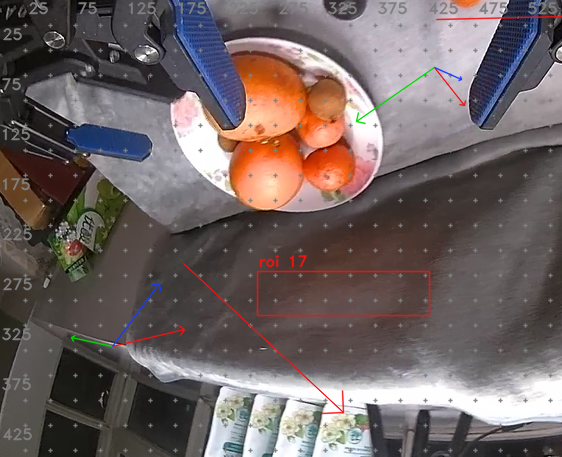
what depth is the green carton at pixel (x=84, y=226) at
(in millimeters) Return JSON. {"result_mm": 715}
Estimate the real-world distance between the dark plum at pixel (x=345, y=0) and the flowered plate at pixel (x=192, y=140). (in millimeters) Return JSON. {"result_mm": 181}
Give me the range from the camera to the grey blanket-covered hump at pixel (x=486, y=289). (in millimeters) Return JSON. {"result_mm": 194}
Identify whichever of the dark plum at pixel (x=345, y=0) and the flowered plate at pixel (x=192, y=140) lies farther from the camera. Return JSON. {"result": "flowered plate"}
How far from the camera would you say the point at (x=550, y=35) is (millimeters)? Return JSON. {"result_mm": 55}
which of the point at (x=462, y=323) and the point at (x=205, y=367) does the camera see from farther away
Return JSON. {"result": "point at (x=205, y=367)"}
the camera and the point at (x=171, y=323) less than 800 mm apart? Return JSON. {"result": true}
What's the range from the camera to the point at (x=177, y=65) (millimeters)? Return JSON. {"result_mm": 87}
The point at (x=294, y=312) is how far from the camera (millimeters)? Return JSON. {"result_mm": 291}
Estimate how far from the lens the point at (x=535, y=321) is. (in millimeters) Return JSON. {"result_mm": 165}
